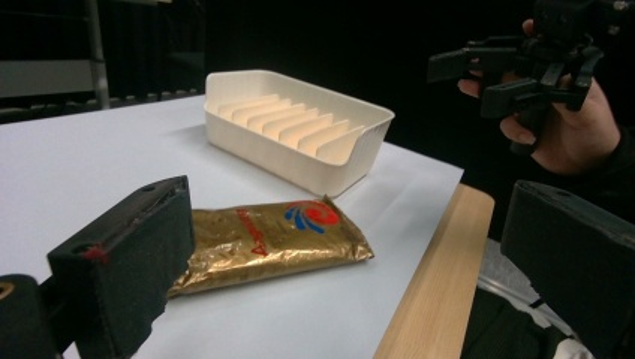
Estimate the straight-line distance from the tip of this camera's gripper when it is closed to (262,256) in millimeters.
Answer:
156

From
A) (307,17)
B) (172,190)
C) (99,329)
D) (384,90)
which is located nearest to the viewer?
(99,329)

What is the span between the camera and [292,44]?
1.014 m

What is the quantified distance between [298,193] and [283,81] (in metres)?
0.214

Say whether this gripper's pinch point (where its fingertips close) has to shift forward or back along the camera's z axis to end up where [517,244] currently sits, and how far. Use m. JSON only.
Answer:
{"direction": "back", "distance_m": 0.030}

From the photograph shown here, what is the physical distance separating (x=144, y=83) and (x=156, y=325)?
8.330 feet

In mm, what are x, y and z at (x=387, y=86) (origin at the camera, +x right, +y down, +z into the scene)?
(173, -235, 811)

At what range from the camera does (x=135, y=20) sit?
2110mm

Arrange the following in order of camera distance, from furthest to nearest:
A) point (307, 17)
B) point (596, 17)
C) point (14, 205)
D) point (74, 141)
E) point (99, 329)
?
point (307, 17) → point (74, 141) → point (14, 205) → point (596, 17) → point (99, 329)

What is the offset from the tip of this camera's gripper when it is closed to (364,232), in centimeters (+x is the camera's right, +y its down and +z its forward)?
(4.0, 4.8, 23.0)

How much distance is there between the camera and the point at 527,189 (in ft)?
0.264

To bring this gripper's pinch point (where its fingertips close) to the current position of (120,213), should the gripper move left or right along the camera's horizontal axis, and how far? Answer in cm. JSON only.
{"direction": "left", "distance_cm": 4.9}

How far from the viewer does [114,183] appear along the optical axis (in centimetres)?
33.9

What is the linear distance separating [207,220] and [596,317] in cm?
25.8

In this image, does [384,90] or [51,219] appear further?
[384,90]

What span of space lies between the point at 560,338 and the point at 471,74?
0.281 m

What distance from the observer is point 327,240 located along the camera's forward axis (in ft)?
0.943

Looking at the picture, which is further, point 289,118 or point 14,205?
point 289,118

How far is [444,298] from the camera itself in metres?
0.308

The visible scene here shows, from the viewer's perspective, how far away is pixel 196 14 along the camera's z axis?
1.883m

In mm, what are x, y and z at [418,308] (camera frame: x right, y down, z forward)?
(91, 116, 291)

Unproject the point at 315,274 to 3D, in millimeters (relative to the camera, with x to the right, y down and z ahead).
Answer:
(-2, 81, 277)

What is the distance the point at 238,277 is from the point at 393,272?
0.140m

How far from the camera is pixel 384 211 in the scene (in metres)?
0.389

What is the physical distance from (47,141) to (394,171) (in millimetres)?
457

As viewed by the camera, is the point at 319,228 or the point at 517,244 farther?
the point at 319,228

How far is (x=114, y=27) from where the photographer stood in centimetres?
204.3
